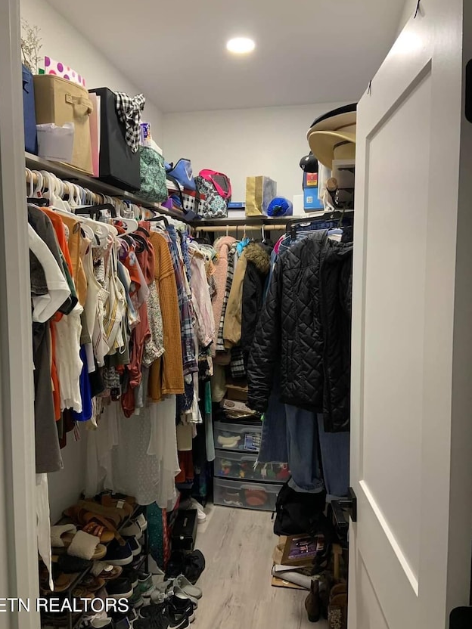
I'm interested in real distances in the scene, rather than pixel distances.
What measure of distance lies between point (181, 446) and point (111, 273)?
1.24m

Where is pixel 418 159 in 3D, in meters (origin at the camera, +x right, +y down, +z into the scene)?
(0.33, -0.28, 0.81)

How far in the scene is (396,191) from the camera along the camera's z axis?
93 centimetres

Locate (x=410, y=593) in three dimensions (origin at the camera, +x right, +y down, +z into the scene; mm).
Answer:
(309, 494, 805)

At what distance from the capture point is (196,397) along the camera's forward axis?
7.67 feet

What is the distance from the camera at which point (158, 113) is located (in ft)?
11.2

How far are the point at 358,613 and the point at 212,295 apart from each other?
211 cm

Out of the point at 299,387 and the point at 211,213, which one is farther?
the point at 211,213

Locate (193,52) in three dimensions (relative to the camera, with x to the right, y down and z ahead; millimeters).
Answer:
(-239, -1466, 2516)

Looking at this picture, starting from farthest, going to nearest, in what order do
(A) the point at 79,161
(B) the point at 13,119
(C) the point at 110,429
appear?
(C) the point at 110,429
(A) the point at 79,161
(B) the point at 13,119

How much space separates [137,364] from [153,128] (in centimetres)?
222

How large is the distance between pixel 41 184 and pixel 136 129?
0.68 metres

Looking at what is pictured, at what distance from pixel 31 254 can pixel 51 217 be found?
0.71ft

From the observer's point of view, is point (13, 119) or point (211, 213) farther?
point (211, 213)

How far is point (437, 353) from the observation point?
2.21 feet

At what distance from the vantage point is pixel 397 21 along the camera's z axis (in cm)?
219

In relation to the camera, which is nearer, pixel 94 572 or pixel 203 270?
pixel 94 572

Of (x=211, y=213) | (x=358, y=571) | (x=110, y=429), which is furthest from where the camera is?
(x=211, y=213)

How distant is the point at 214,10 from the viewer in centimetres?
210

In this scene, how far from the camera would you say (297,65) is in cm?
268

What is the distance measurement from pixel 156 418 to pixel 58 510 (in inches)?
24.2

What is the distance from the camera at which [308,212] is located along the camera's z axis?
2717mm

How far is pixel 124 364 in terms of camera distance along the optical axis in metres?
1.66
